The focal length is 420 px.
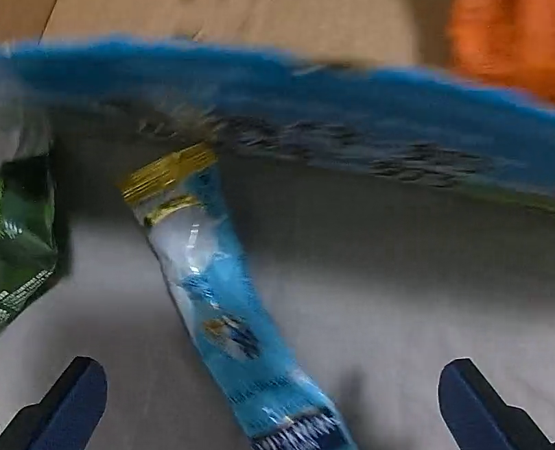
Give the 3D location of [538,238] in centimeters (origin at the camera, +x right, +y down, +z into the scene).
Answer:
(12.9, 0.5, 17.9)

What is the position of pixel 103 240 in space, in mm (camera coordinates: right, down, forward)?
(-87, 7, 200)

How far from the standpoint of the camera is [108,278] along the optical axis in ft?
0.649

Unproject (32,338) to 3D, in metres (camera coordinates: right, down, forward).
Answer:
(-0.135, 0.062, 0.198)

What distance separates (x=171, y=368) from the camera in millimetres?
190

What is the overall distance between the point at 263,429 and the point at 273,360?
0.105 ft

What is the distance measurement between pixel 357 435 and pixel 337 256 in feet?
0.279

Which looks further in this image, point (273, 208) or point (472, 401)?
point (273, 208)

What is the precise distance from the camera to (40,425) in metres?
0.075

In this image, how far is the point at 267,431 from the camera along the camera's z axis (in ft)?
0.548

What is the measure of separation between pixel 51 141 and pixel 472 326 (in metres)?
0.238

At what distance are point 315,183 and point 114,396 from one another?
146 mm

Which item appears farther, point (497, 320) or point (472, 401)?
point (497, 320)

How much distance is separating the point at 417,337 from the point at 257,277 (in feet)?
0.257

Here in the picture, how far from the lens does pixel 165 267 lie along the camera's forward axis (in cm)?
18.1

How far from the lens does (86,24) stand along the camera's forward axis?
19.9 cm

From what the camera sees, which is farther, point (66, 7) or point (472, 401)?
point (66, 7)

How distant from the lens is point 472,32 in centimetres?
14.5

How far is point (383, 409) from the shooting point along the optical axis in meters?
0.177

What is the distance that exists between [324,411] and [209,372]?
5.3 cm

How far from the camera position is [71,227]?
0.202 m
